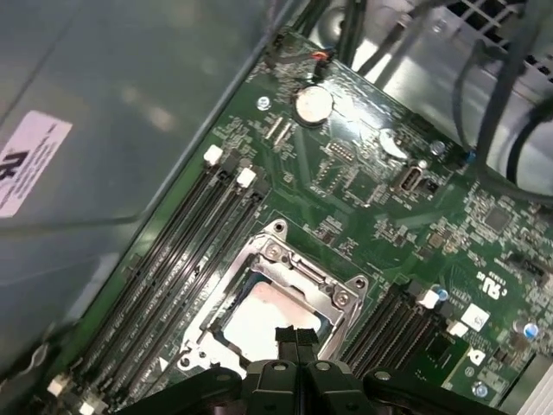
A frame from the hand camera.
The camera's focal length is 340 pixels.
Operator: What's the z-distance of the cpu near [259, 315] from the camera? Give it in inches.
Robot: 7.5
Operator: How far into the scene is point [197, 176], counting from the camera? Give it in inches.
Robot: 7.7
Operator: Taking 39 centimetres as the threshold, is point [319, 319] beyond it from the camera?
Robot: No.
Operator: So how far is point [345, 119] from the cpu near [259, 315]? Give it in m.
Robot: 0.120
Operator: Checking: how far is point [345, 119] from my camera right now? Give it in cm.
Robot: 19.5
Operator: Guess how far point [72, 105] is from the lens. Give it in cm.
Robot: 8.9
